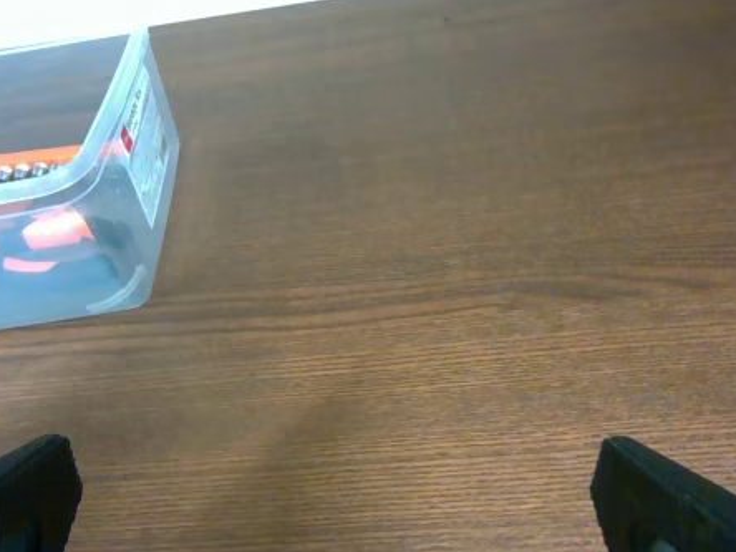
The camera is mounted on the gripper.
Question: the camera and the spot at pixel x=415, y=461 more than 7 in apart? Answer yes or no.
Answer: Yes

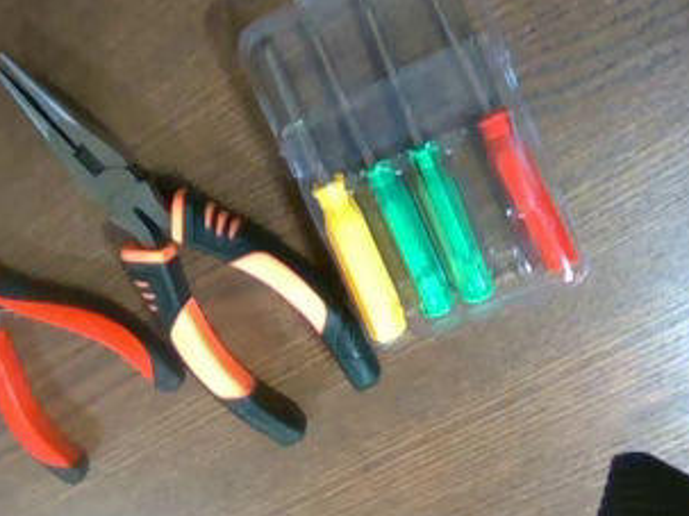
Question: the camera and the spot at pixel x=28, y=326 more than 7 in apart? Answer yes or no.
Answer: Yes

